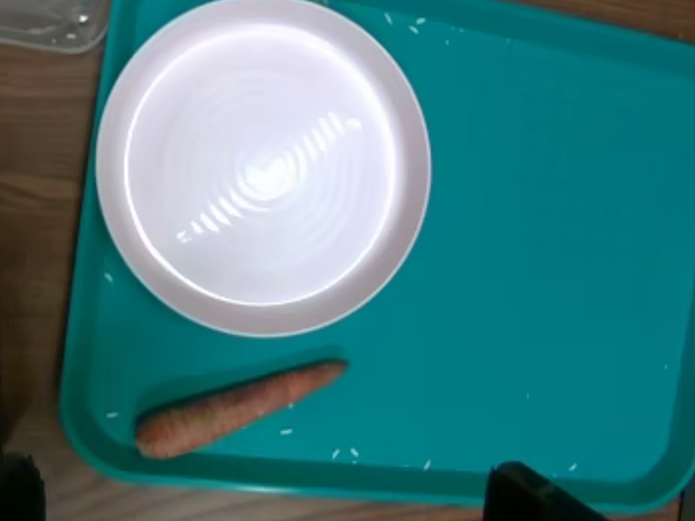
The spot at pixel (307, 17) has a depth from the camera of 14 in.
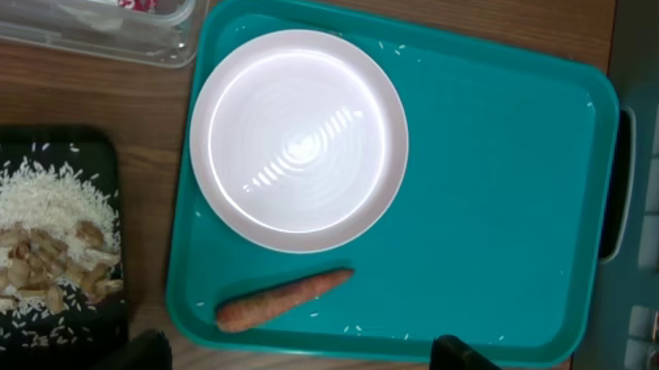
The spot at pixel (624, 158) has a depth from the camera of 17 in.
